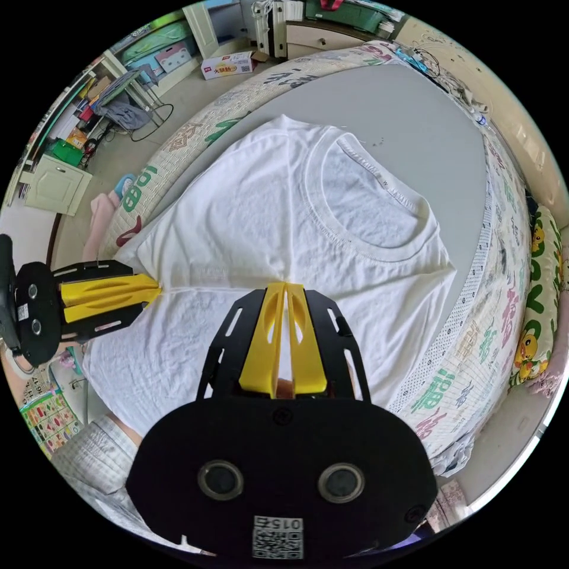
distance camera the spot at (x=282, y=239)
18.7 cm
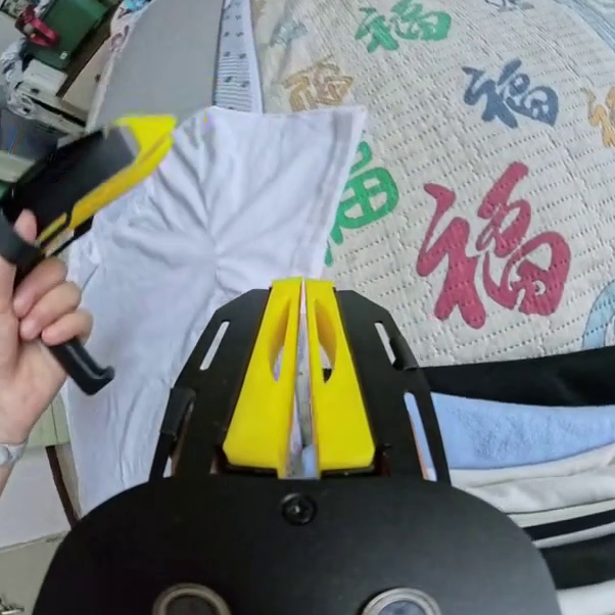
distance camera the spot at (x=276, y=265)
26.4 cm
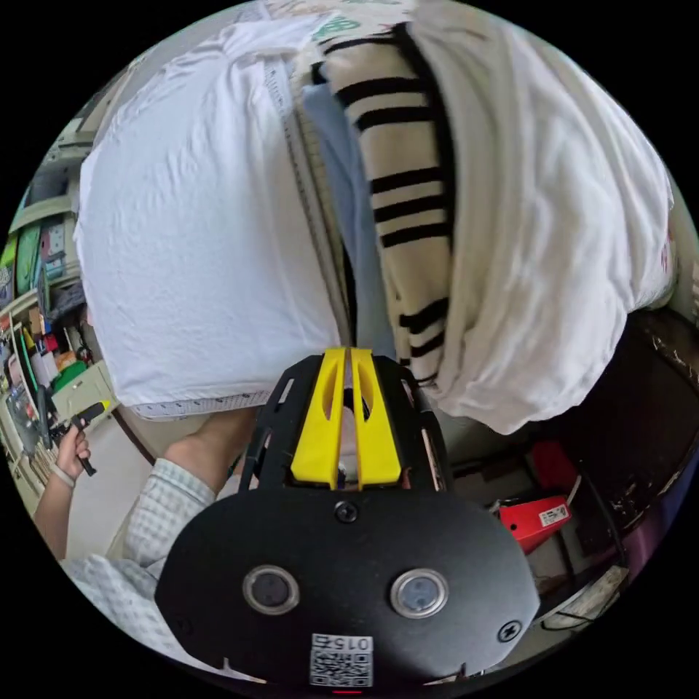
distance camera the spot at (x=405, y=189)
11.2 cm
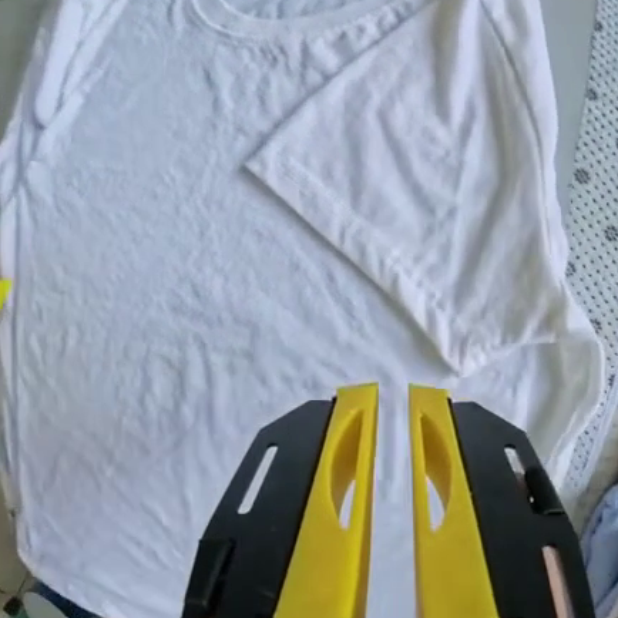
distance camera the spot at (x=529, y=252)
22.5 cm
